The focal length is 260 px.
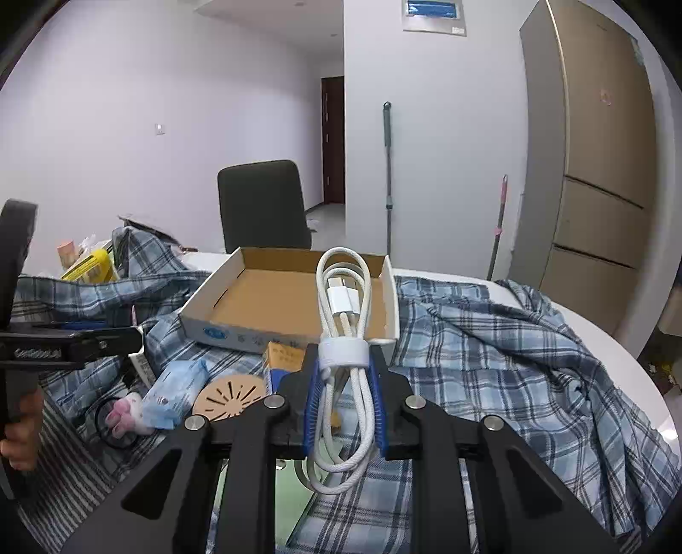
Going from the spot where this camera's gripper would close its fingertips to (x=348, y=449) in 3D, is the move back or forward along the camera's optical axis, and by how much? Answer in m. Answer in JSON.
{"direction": "forward", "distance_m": 0.049}

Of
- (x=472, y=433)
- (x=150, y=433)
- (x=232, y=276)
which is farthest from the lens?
(x=232, y=276)

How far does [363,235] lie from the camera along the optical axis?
1.45 meters

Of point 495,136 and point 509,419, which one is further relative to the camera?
point 495,136

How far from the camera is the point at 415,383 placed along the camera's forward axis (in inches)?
9.42

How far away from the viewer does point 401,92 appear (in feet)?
3.35

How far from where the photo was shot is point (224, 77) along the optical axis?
63.53 inches

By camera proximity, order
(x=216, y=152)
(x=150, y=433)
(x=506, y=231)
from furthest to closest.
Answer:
(x=216, y=152) > (x=506, y=231) > (x=150, y=433)

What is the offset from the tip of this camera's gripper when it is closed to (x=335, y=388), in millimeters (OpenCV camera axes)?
(-3, 7, -26)

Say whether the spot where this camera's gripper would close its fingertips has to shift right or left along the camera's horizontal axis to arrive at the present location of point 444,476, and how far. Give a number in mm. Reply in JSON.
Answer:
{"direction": "right", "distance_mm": 24}

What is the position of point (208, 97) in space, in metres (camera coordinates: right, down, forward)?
(-1.092, -1.555, 1.552)

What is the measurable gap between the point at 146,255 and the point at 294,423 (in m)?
0.38

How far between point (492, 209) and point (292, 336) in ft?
4.23

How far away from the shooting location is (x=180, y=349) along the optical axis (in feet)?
0.90

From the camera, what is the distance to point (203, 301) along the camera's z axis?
0.31 metres

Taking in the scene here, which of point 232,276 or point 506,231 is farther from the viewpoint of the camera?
point 506,231

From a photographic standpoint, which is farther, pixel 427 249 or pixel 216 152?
pixel 216 152

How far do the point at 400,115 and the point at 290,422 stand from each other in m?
1.38

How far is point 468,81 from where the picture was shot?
87.0cm

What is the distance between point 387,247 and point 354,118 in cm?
73.4

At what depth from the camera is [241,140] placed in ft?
6.99

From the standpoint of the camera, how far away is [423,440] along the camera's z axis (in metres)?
0.06

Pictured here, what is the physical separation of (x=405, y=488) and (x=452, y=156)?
1332 mm

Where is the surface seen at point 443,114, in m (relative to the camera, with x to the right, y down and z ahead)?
(0.505, -0.829, 1.009)

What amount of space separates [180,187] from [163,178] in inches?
6.96

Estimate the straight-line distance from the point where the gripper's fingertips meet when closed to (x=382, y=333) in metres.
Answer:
0.18

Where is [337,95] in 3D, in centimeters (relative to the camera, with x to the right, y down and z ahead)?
(-4.0, -294.3, 329.5)
